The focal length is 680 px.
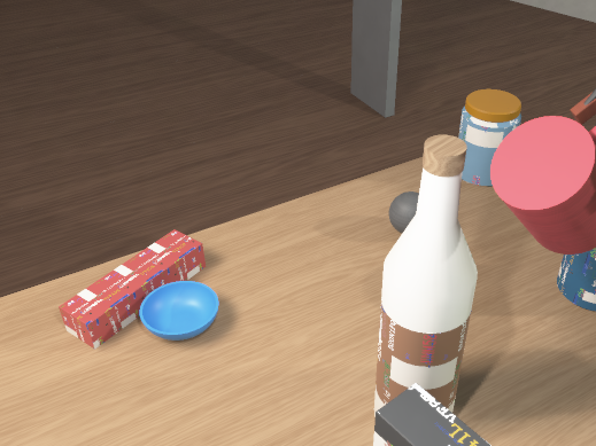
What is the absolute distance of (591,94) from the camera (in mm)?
454

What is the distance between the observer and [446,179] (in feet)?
1.56

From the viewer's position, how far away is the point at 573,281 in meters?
0.75

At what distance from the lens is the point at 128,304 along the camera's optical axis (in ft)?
2.47

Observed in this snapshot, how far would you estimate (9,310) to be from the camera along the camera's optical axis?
79.0 centimetres

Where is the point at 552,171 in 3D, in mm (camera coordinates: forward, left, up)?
(415, -160, 32)

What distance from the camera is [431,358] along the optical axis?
551 millimetres

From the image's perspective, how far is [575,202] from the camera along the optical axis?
1.336 feet

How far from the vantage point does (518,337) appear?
28.65 inches

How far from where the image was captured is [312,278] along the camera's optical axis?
32.20 inches

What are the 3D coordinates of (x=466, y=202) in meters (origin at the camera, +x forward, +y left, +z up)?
(0.936, -0.237, 0.029)

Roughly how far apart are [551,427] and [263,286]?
35.7cm

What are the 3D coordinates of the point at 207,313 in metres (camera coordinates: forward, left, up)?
(0.764, 0.101, -0.102)
